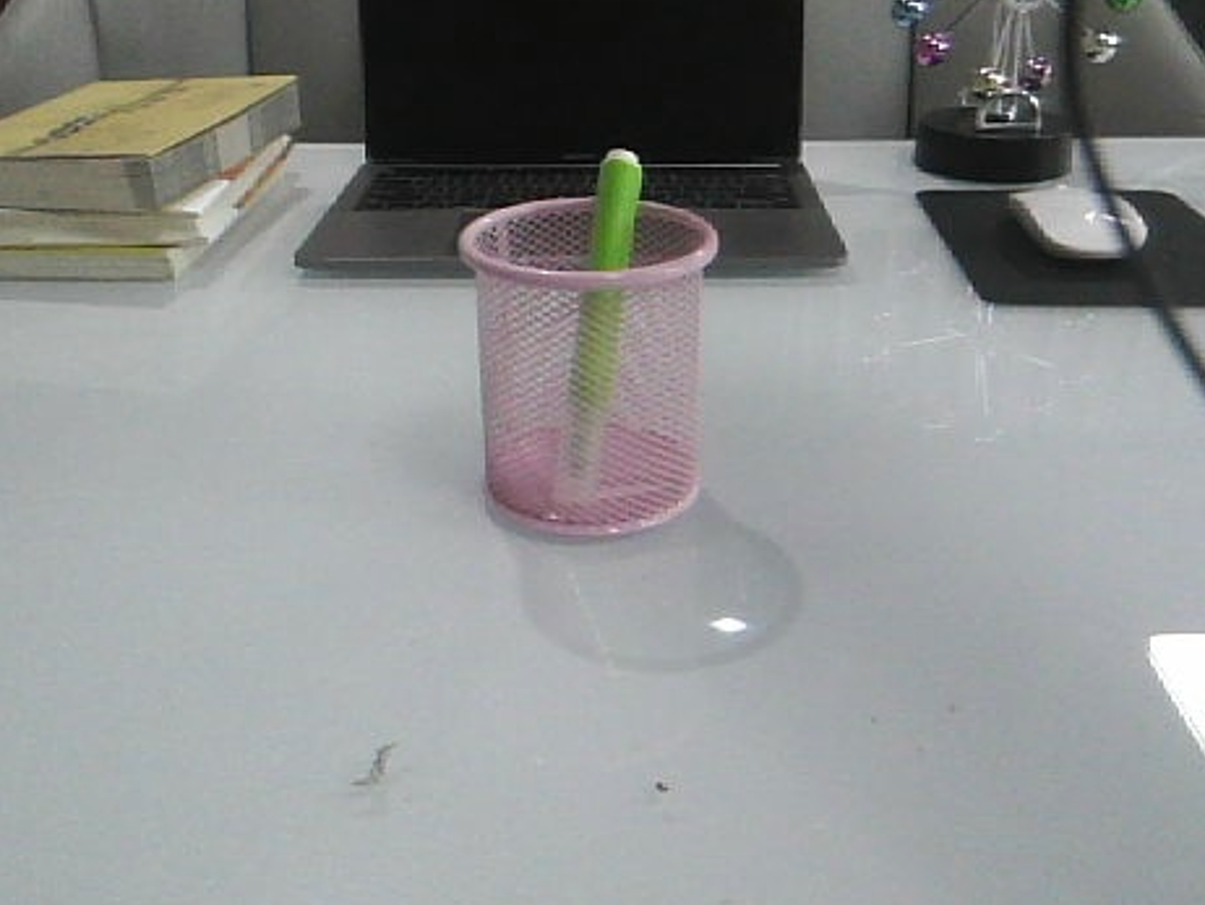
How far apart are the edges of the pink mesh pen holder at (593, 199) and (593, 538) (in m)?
0.124
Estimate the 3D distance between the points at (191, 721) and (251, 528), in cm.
10.6
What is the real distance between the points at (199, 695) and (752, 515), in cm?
19.8
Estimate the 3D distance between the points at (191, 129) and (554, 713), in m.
0.495
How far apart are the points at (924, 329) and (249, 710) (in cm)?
38.0
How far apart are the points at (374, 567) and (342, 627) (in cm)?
3.4
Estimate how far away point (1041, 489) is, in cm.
47.5
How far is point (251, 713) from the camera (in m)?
0.365
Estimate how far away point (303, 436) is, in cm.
52.4
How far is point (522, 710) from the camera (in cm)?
36.6
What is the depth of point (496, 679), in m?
0.381
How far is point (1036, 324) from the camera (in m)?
0.628
